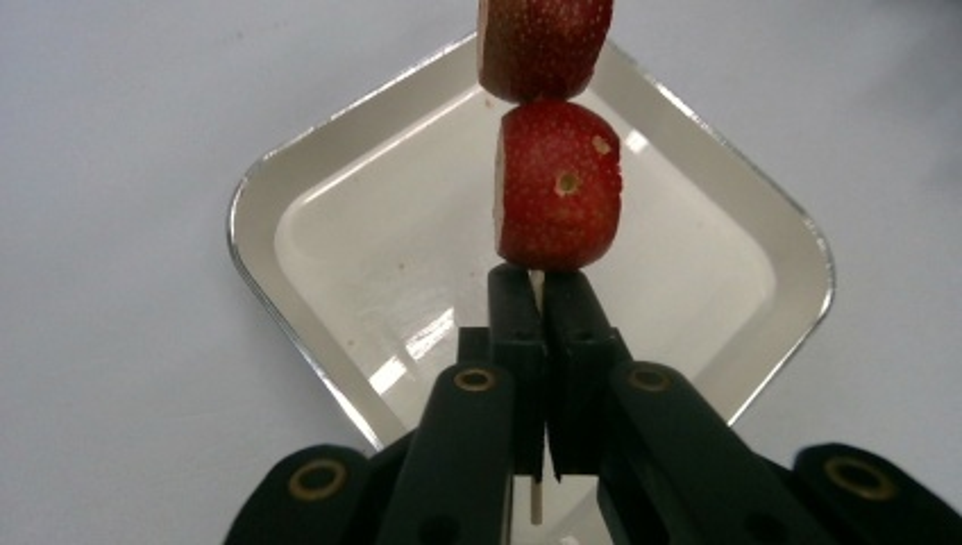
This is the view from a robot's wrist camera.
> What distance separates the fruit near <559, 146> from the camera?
3.5 inches.
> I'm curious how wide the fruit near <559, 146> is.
0.9 inches.
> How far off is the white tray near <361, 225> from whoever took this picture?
6.4 inches.
